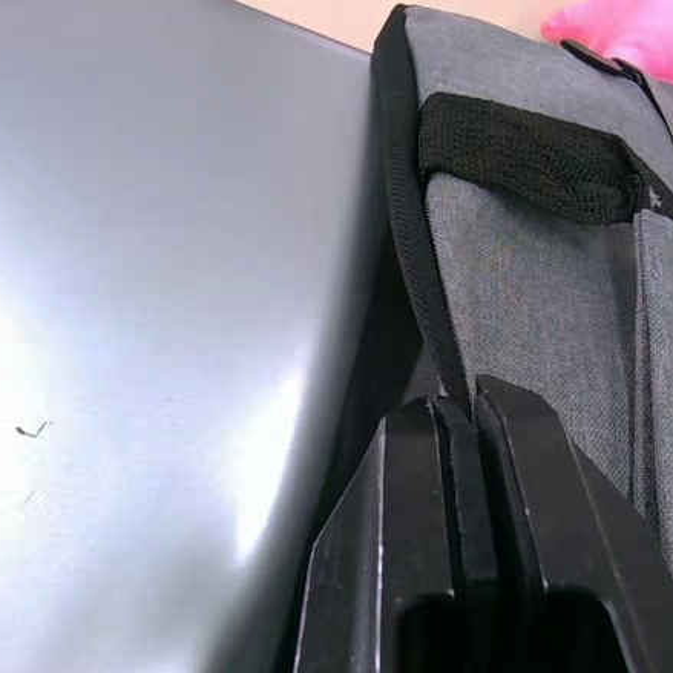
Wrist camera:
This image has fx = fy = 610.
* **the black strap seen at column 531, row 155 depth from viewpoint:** 12.9 cm
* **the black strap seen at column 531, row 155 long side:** 5.0 cm
